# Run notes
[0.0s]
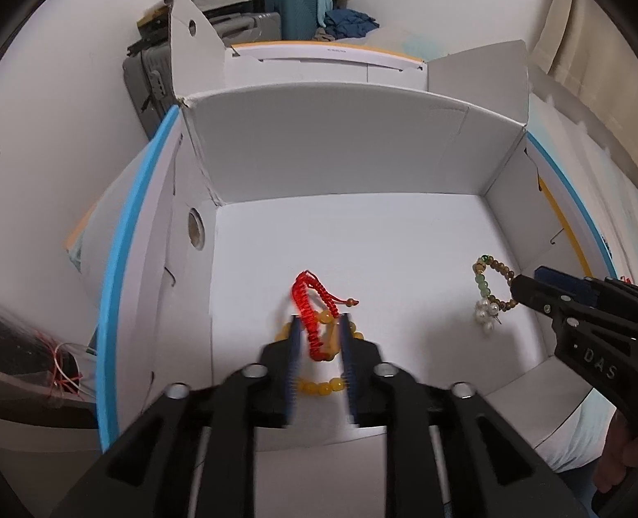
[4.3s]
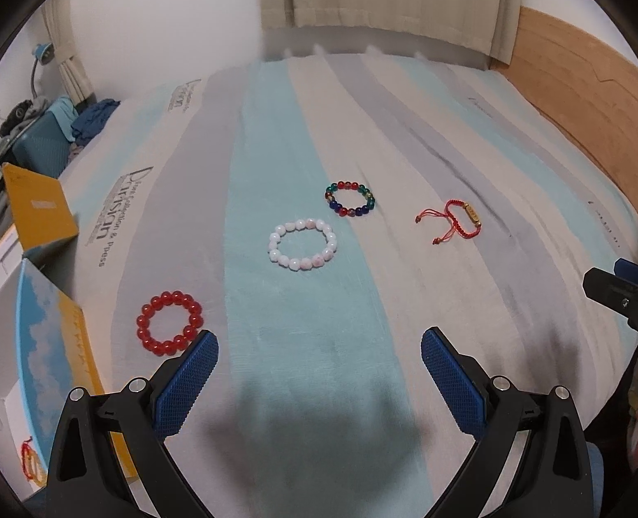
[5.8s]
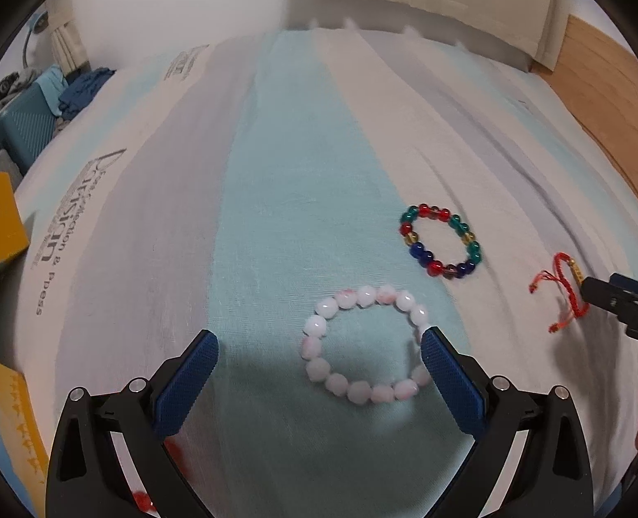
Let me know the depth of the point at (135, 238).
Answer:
166 millimetres
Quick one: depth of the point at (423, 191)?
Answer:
200 millimetres
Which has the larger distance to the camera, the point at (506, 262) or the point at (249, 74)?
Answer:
the point at (249, 74)
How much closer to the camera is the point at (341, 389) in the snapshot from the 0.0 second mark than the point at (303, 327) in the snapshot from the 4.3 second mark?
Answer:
54 millimetres
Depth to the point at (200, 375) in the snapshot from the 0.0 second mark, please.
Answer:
144 millimetres
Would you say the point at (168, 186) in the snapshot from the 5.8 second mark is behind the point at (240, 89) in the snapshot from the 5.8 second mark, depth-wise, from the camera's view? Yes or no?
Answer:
no
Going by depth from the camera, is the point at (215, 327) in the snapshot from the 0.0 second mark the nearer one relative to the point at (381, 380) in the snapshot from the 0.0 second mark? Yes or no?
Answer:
no
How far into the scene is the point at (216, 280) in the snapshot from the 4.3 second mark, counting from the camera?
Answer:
246 millimetres
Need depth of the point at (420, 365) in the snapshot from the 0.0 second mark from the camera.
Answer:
175 millimetres
